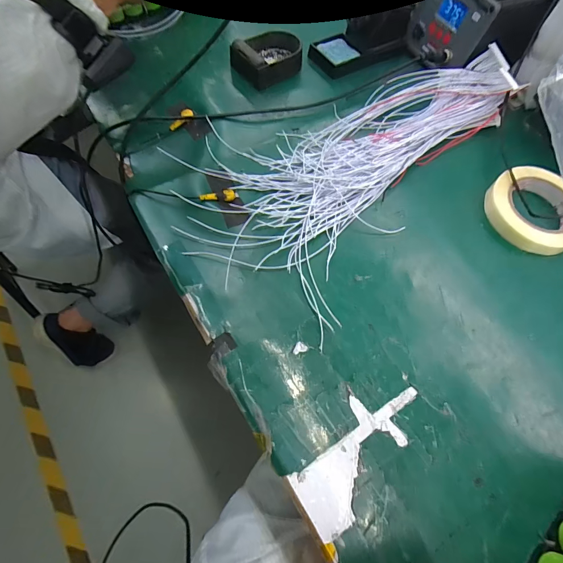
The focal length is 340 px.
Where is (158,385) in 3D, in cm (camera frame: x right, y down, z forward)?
(-36.5, 31.0, 101.4)

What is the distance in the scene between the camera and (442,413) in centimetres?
32.5

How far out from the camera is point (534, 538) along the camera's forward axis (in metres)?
0.288

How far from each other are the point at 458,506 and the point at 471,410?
84 mm

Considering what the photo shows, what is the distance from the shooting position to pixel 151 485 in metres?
0.935

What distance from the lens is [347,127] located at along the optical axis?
462mm

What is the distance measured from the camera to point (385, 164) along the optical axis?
1.389 feet

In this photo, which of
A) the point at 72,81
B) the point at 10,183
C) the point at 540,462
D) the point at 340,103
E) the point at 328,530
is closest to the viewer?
the point at 328,530

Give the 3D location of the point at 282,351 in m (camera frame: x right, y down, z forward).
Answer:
(0.001, 0.069, 0.340)

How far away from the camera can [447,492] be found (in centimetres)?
29.8

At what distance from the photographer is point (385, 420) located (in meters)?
0.320

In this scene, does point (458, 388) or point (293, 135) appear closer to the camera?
point (458, 388)

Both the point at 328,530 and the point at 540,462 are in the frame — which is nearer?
the point at 328,530

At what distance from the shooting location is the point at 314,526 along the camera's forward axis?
28.2 cm

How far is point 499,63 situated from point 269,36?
33.5cm

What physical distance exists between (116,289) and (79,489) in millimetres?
532

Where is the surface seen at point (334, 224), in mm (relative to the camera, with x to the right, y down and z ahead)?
(62, -66, 401)

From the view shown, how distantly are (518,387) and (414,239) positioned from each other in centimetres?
18.6

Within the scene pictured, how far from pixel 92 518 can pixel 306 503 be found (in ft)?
2.902

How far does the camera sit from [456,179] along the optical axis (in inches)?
17.85

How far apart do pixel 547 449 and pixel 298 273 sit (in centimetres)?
28.7

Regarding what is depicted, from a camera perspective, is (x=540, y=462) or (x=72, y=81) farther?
(x=72, y=81)

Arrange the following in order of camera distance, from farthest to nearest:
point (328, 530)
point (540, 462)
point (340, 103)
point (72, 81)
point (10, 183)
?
1. point (10, 183)
2. point (340, 103)
3. point (72, 81)
4. point (540, 462)
5. point (328, 530)
